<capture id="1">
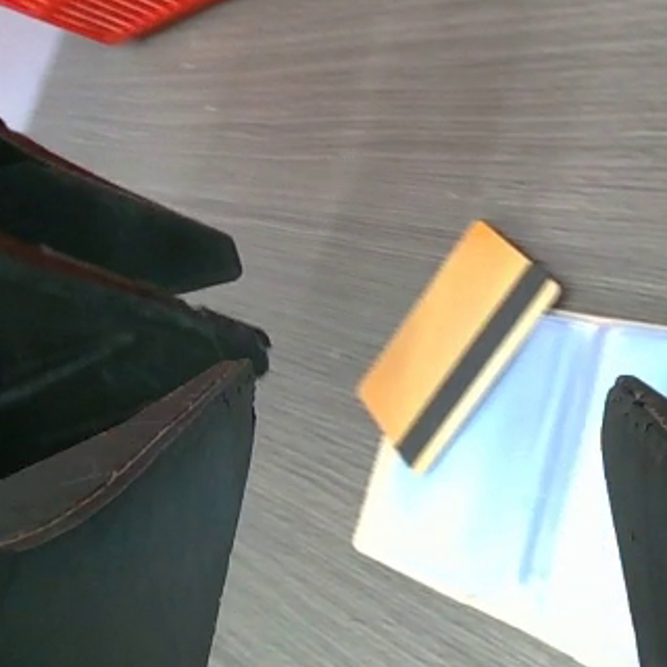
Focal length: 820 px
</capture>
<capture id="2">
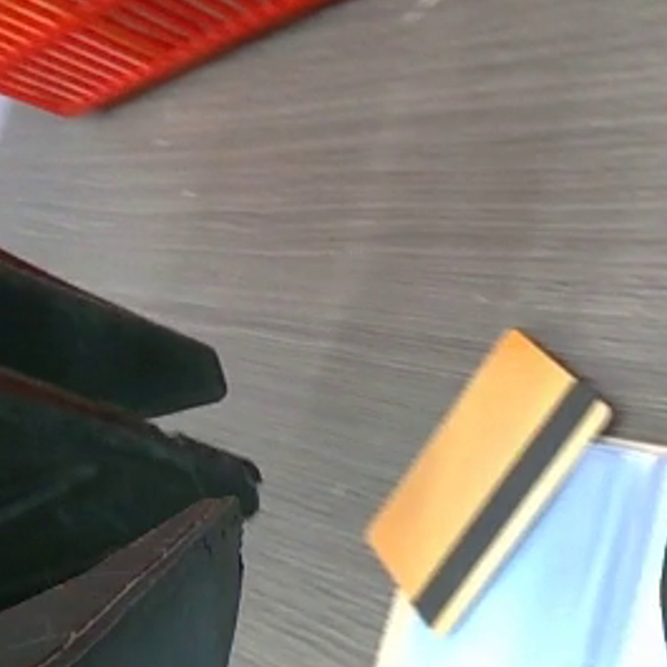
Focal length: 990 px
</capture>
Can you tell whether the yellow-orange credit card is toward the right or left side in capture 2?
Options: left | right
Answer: right
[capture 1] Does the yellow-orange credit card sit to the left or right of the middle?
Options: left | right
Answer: right
